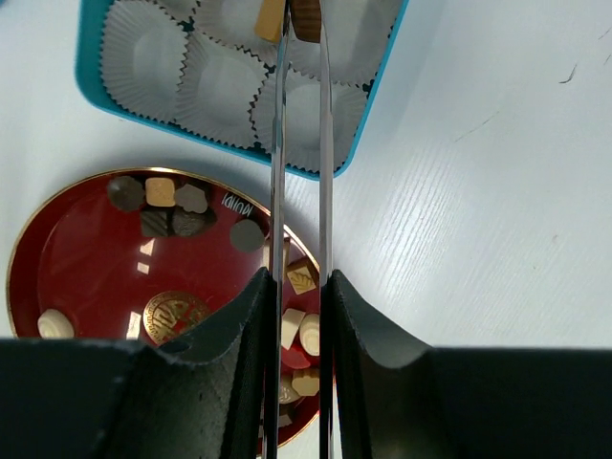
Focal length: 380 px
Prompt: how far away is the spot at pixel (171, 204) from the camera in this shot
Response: Approx. 30.0 centimeters

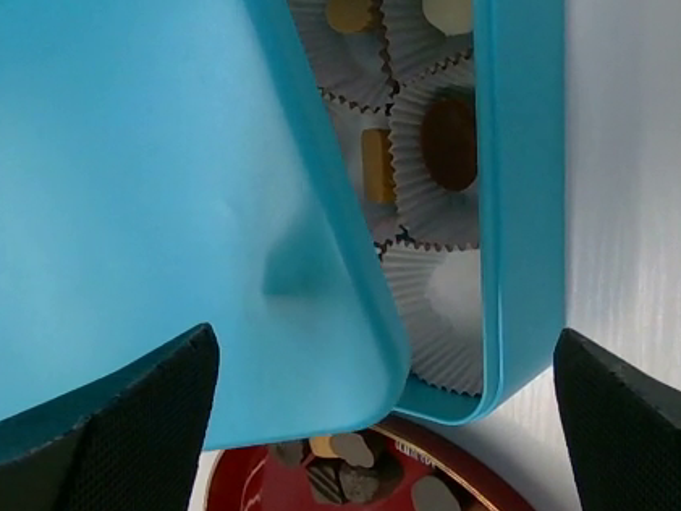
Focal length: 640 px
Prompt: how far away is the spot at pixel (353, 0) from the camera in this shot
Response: Approx. 26.6 centimeters

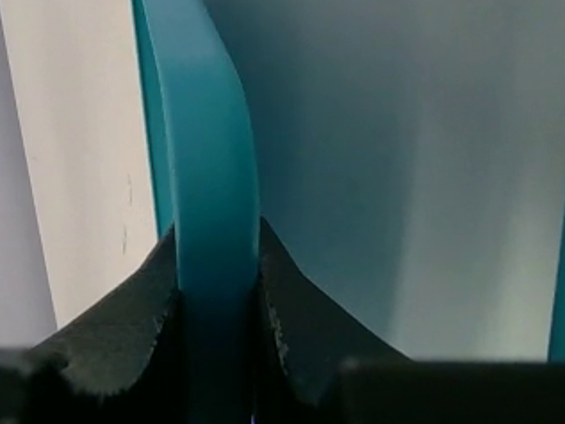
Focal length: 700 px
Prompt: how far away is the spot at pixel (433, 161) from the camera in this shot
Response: Approx. 17.6 centimeters

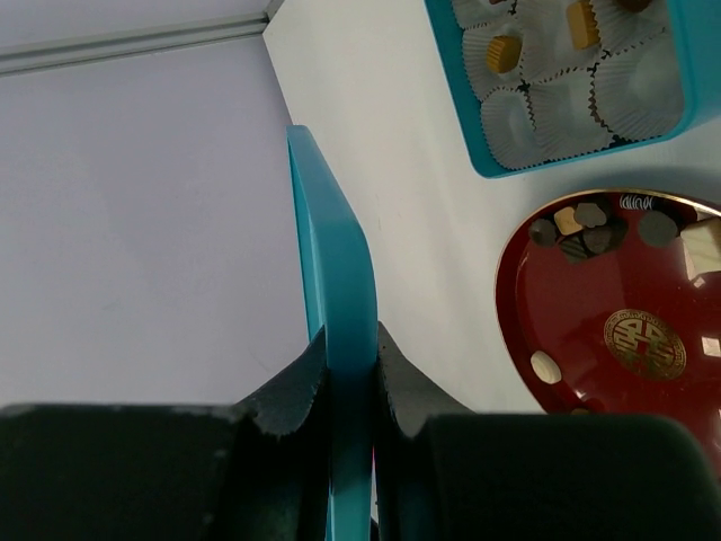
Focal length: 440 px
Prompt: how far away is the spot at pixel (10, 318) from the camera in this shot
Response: Approx. 65.9 centimeters

